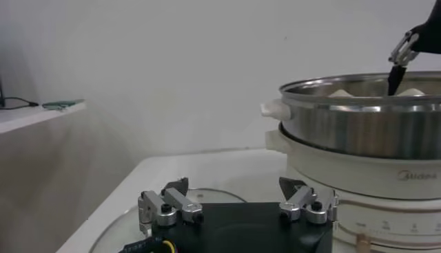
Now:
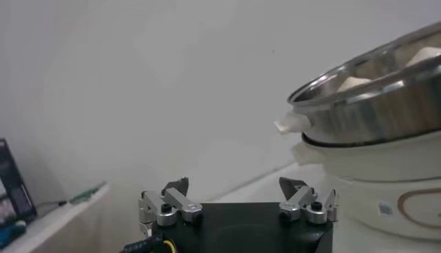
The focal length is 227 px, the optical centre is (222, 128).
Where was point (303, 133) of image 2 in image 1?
[281, 122]
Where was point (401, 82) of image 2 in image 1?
[378, 108]
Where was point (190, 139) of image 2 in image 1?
[178, 90]
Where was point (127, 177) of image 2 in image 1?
[106, 103]
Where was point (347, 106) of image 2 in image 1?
[328, 111]
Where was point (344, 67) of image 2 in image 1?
[340, 79]
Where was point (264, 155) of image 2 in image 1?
[240, 131]
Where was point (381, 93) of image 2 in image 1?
[359, 110]
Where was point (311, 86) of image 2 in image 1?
[305, 84]
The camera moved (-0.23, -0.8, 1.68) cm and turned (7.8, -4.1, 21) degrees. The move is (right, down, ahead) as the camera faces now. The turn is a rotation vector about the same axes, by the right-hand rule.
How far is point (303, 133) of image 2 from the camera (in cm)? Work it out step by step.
In image 1: (281, 122)
Lens distortion: small
With the camera's turn undone = (281, 122) rotated by (-7.8, 4.1, -21) degrees = (298, 128)
Shift in x = 298 - 303 = -5 px, too small to triangulate
Depth ≈ 38.9 cm
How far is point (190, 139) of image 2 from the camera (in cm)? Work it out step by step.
In image 1: (178, 90)
Lens distortion: small
With the camera's turn undone = (178, 90) rotated by (-7.8, 4.1, -21) degrees = (190, 136)
Shift in y = 136 - 139 = -3 px, too small to triangulate
Depth ≈ 69.4 cm
